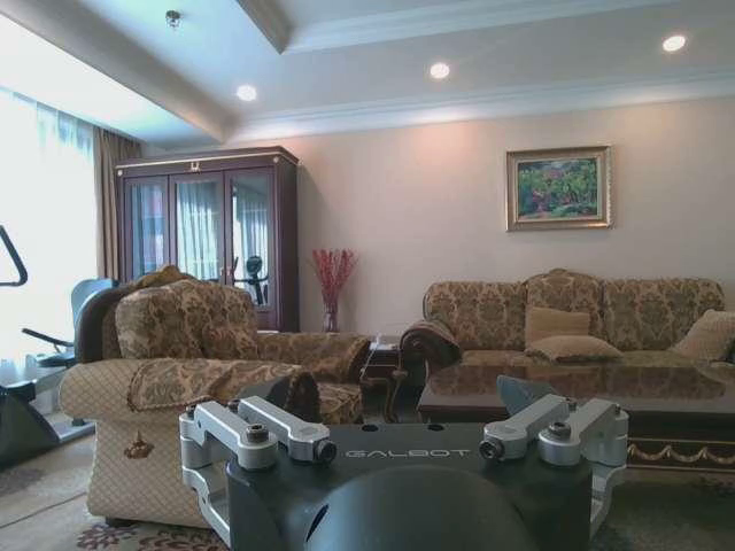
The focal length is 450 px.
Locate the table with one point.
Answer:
(505, 374)

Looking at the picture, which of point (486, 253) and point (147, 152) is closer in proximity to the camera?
point (486, 253)

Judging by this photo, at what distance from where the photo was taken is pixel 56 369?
2.730m

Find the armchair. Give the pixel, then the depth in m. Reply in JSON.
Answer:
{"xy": [195, 366], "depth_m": 1.609}

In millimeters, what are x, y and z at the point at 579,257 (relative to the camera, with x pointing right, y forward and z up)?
(1650, 3556, 188)

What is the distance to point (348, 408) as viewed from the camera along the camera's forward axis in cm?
201.9

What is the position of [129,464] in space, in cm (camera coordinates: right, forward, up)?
(-92.7, 174.0, -70.6)

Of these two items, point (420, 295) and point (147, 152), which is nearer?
point (420, 295)

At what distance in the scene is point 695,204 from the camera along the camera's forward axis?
3391mm

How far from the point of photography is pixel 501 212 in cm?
367.7

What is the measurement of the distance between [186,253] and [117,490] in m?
2.408

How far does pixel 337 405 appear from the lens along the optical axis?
191.6 cm

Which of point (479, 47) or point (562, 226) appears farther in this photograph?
point (562, 226)

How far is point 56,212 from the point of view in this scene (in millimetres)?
3529

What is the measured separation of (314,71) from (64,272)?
249.7cm

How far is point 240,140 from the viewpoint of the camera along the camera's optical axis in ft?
13.546

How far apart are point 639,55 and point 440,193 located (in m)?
1.672

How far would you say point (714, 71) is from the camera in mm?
3370

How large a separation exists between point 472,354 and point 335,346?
3.826 ft
